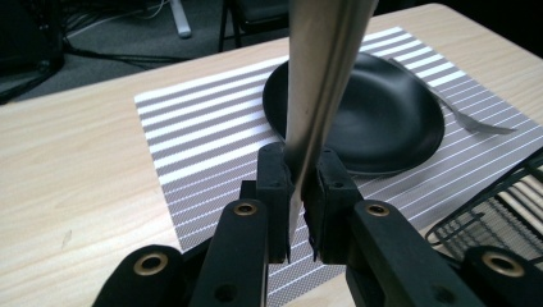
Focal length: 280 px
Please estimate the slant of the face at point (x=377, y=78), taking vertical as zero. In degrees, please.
68
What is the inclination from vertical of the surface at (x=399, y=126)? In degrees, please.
82
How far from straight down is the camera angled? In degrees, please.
37
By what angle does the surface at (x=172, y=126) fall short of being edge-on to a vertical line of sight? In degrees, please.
90
